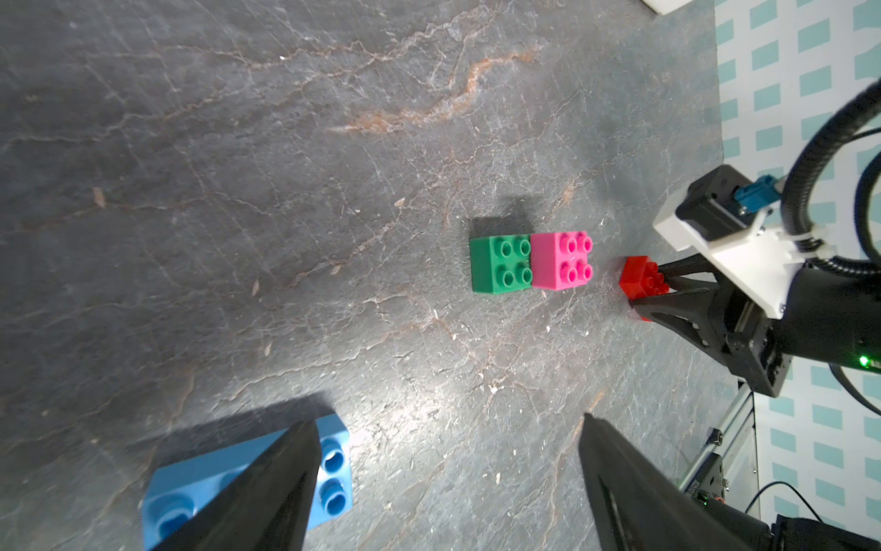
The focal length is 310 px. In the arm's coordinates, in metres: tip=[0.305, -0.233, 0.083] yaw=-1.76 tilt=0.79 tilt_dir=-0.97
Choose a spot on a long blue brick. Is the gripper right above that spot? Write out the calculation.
Long blue brick: at (333, 465)
Spot straight below the gripper: (363, 385)
Error right in the image: about -0.020 m
Error up in the image: about -0.021 m
Image right, in the arm's axes = (cos(yaw), sin(yaw)) = (cos(-1.76), sin(-1.76)) = (-0.188, -0.982)
Image up, in the arm's axes = (-sin(yaw), cos(yaw)) = (0.982, -0.188)
Move = error right * image right + error up * image up = -0.020 * (-0.188, -0.982) + (-0.021) * (0.982, -0.188) = (-0.017, 0.024) m
Target = tip + move = (0.305, -0.233) + (-0.017, 0.024) = (0.288, -0.209) m
Length of the move = sqrt((-0.017)^2 + 0.024^2) = 0.029 m
Lined up (within 0.02 m)? 0.029 >= 0.02, so no
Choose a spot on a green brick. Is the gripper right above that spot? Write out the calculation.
Green brick: at (499, 265)
Spot straight below the gripper: (363, 385)
Error right in the image: about 0.074 m
Error up in the image: about 0.057 m
Image right, in the arm's axes = (cos(yaw), sin(yaw)) = (cos(-1.76), sin(-1.76)) = (-0.188, -0.982)
Image up, in the arm's axes = (-sin(yaw), cos(yaw)) = (0.982, -0.188)
Move = error right * image right + error up * image up = 0.074 * (-0.188, -0.982) + 0.057 * (0.982, -0.188) = (0.042, -0.083) m
Target = tip + move = (0.305, -0.233) + (0.042, -0.083) = (0.347, -0.316) m
Length of the move = sqrt(0.042^2 + (-0.083)^2) = 0.093 m
Lined up (within 0.02 m)? 0.093 >= 0.02, so no
